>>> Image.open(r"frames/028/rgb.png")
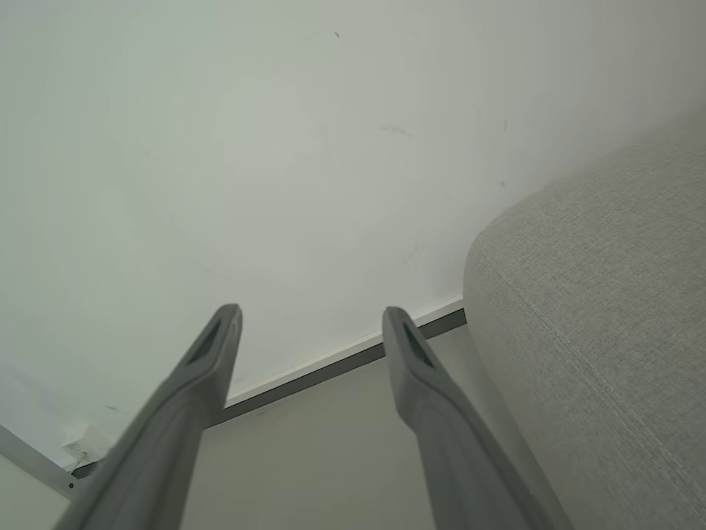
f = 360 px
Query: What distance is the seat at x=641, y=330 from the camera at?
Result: about 238 mm
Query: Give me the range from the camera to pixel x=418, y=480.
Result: about 560 mm
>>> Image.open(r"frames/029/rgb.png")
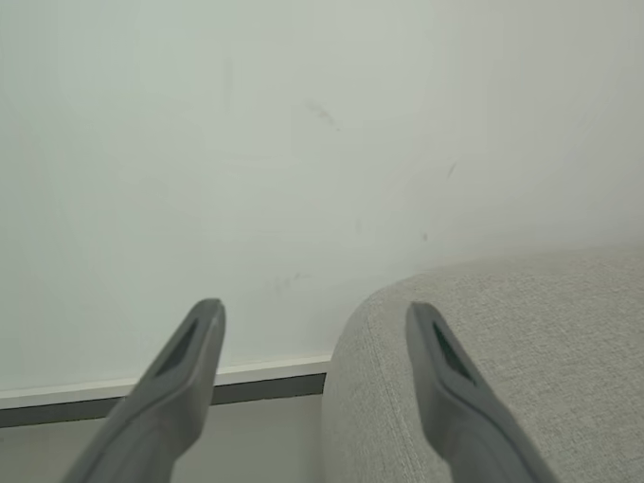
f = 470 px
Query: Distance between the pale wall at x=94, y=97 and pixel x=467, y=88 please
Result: about 425 mm
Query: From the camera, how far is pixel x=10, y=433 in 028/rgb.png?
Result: about 683 mm
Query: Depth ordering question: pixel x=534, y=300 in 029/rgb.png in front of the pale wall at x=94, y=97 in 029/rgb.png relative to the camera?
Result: yes
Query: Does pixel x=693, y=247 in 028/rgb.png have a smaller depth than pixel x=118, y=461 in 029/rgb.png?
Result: no
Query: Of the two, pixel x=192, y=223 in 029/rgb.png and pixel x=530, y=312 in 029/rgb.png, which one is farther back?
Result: pixel x=192, y=223 in 029/rgb.png
